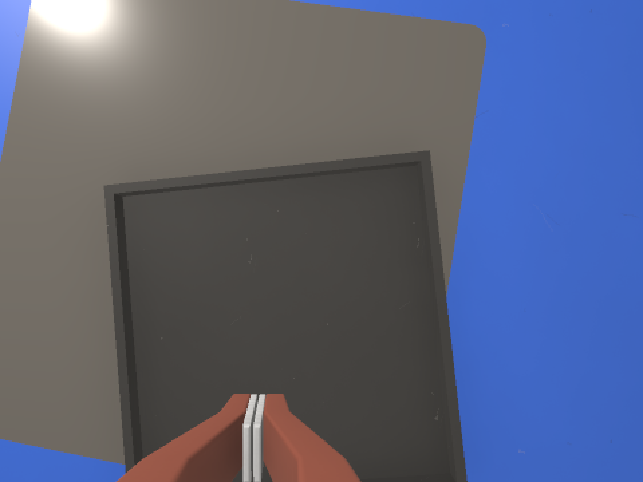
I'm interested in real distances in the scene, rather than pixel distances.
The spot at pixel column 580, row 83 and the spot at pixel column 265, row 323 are 22cm apart.
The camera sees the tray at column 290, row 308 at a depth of 26cm.
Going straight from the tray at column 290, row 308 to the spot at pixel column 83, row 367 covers 12cm.
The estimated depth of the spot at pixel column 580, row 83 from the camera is 27cm.
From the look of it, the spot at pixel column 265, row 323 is 26cm from the camera.
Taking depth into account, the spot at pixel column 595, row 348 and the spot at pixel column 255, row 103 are 23cm apart.
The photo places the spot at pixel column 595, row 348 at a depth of 26cm.
